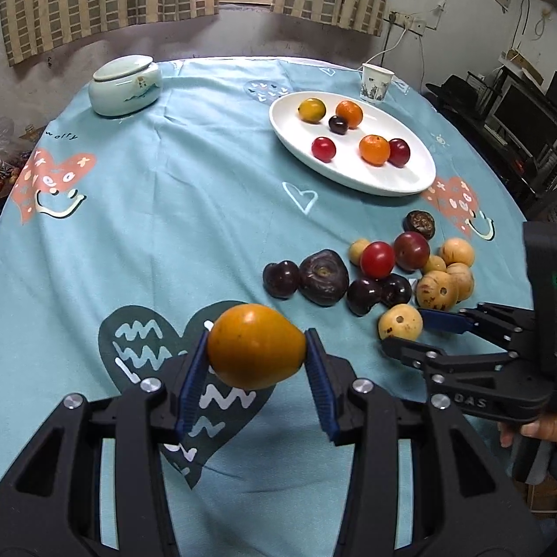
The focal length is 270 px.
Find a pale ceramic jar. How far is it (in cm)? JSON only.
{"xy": [125, 85], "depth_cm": 31.6}
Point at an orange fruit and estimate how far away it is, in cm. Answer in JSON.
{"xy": [254, 346], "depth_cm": 9.9}
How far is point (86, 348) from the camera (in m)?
0.17
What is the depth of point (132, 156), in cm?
30.2
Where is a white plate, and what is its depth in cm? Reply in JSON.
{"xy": [388, 180], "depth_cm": 31.5}
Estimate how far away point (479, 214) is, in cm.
31.7
